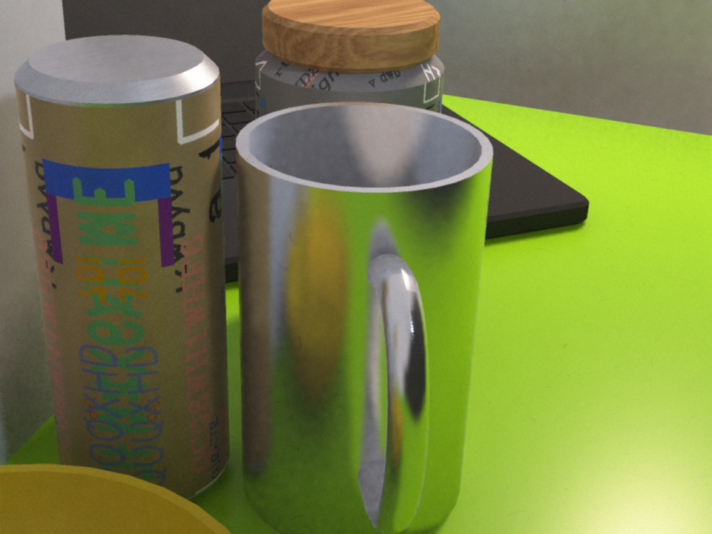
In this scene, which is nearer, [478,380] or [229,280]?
[478,380]

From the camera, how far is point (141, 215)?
10.57 inches

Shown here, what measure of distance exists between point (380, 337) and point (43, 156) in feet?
0.320

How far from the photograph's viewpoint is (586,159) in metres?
0.596

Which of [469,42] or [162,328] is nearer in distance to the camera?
[162,328]

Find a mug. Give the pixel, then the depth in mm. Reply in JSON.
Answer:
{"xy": [336, 317], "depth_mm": 269}

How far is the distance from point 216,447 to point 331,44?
13.3cm

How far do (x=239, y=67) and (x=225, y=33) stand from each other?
2.2cm

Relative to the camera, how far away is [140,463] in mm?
303

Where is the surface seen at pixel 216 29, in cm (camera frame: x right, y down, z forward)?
(-8.5, -14.4, 63.5)

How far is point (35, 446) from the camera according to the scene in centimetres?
34.4

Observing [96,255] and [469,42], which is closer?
[96,255]

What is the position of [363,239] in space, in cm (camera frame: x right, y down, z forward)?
(0.2, -0.7, 25.8)

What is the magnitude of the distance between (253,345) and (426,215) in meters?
0.066

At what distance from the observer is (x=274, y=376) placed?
287 millimetres

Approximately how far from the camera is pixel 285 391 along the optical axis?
0.286 m

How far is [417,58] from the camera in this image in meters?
0.351

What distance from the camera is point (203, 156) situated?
0.901 feet
